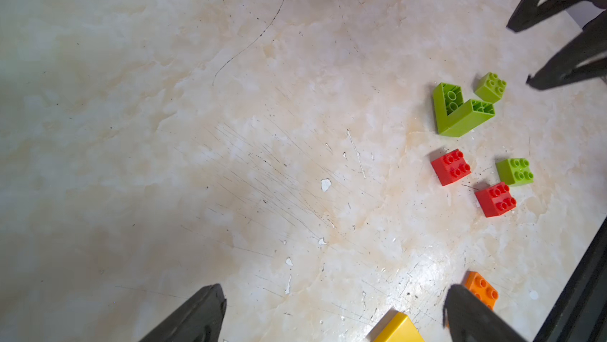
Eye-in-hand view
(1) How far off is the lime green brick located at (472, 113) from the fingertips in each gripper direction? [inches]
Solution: 6.3 inches to the right / 0.5 inches up / 8.1 inches forward
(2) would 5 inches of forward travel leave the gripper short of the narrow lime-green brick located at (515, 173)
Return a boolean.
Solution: True
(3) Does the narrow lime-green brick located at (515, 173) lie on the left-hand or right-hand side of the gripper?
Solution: Right
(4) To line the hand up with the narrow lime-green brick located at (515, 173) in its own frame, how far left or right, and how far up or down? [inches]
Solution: 9.3 inches to the right / 2.4 inches down
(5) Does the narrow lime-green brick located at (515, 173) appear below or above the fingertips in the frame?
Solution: Above
